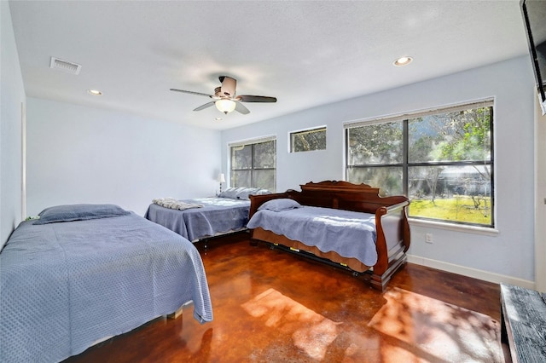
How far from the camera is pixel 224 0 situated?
1581mm

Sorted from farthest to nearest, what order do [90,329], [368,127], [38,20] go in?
[368,127], [38,20], [90,329]

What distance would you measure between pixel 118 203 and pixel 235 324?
12.5 feet

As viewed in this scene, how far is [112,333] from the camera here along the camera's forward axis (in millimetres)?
1360

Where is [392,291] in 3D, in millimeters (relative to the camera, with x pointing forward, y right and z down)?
(2303, 1212, 1117)

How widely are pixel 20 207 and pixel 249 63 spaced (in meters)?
3.28

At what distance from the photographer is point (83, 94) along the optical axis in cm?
344

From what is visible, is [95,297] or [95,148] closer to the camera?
[95,297]

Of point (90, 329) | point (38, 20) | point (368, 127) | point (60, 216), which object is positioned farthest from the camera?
point (368, 127)

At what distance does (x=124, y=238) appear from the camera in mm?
1811

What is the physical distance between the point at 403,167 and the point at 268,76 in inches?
87.3

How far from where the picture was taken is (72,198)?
3.94 meters

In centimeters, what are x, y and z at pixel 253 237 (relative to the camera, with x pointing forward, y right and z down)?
(367, -31, 90)

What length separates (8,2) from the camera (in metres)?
1.61

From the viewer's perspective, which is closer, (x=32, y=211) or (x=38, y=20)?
(x=38, y=20)

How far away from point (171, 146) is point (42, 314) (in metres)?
4.44

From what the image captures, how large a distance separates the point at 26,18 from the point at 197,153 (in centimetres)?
391

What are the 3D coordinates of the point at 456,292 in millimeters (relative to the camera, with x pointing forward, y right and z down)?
(2270, 1833, 1110)

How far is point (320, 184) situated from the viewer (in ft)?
12.6

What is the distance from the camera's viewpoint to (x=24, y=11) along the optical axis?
171 centimetres

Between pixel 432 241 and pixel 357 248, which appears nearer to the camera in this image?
pixel 357 248

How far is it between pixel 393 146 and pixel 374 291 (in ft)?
6.67

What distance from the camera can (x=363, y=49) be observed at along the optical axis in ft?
7.25
